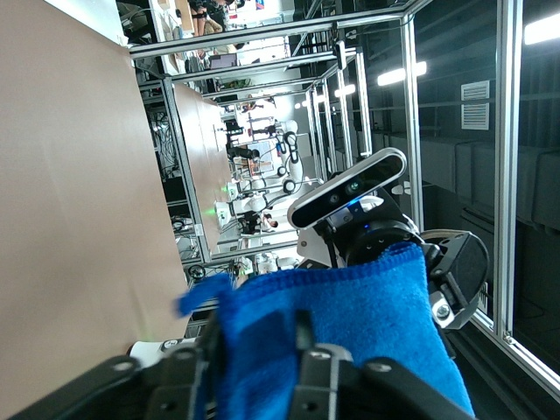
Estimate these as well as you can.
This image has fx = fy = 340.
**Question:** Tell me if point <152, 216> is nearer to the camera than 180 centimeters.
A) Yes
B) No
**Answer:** A) Yes

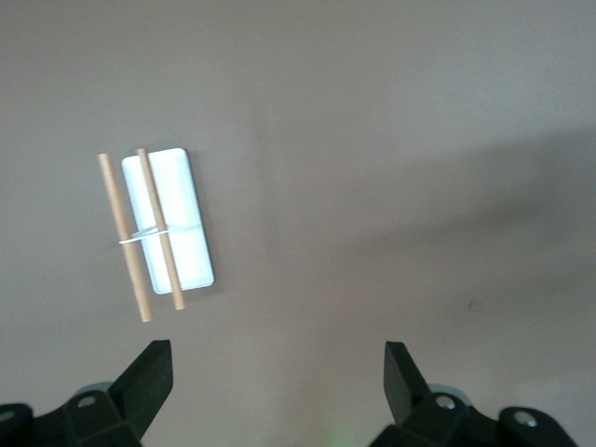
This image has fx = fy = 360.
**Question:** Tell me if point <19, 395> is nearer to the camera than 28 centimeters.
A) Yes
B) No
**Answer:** B) No

